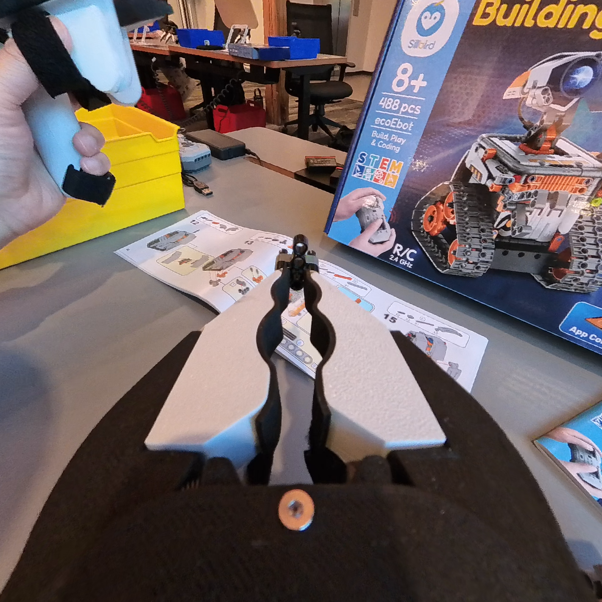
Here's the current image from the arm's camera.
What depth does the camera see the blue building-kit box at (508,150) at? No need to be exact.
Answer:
approx. 0.23 metres
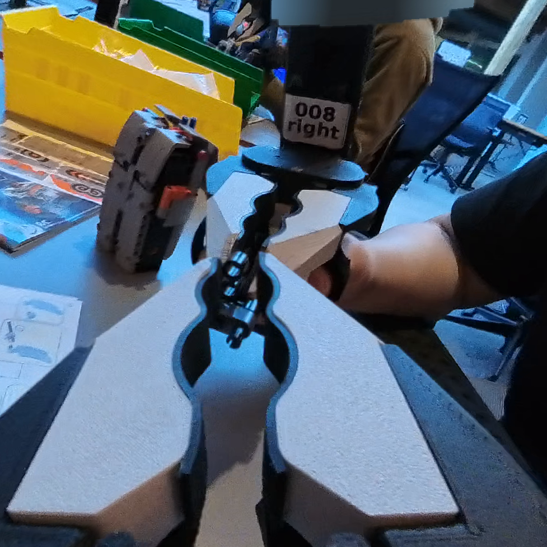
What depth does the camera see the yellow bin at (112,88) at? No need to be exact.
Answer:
approx. 0.53 metres
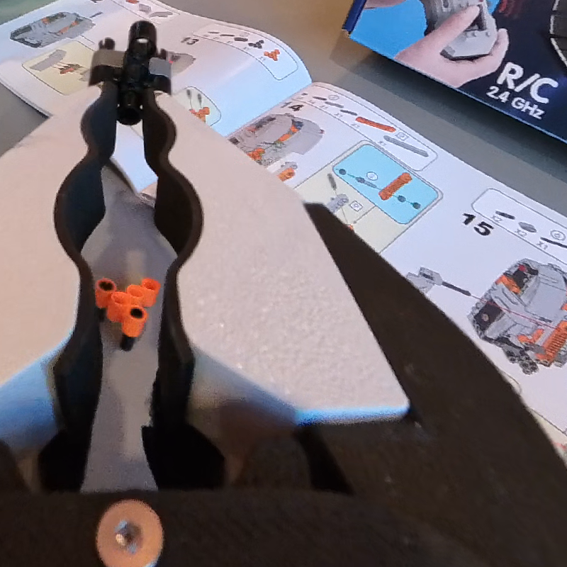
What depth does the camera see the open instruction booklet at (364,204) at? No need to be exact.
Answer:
approx. 0.26 metres
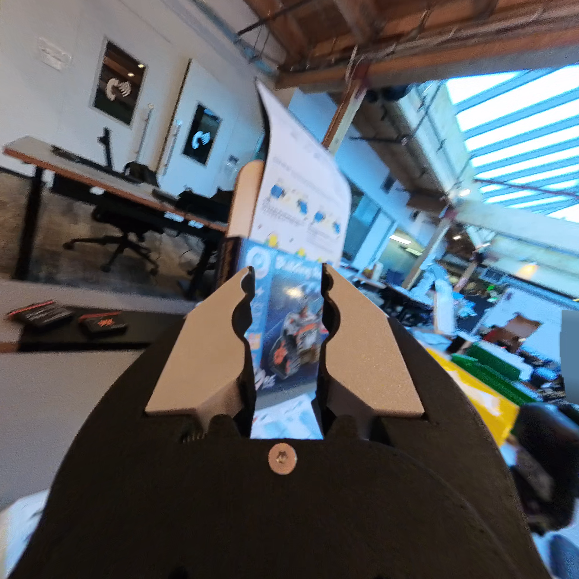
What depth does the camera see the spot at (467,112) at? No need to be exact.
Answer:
approx. 4.60 metres
